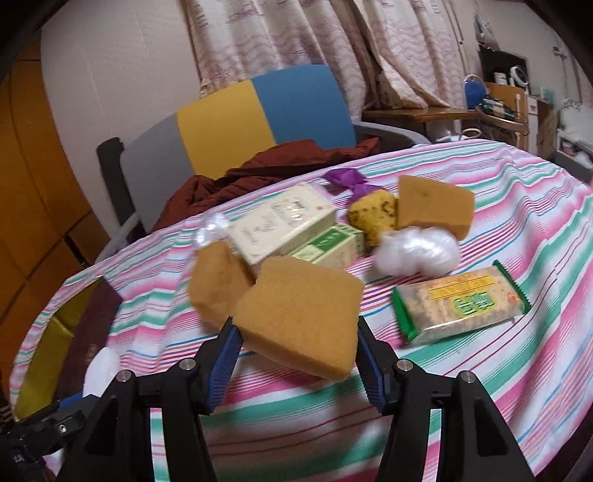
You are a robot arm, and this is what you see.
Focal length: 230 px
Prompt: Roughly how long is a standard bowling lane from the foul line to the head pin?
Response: It is about 18.3 metres, or 60 feet.

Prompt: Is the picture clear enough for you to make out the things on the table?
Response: Yes, the things on the table are lit well enough and sharp enough to make out.

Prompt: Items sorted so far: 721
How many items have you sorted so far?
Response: I have sorted 721 items so far.

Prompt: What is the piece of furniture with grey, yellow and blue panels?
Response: It is a chair with a multicoloured backrest.

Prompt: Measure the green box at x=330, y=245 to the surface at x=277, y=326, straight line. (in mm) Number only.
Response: 116

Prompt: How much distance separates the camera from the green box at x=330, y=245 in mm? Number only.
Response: 203

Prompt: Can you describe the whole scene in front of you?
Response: Your gripper is over a table covered with a striped cloth, with a tan, sponge-like block at its jaws. Around it are more tan blocks, a couple of small boxes, a crinkled clear plastic bundle and a packet with green ends. Behind the table are a chair with a brown cloth over it, patterned curtains and a cluttered corner of the room.

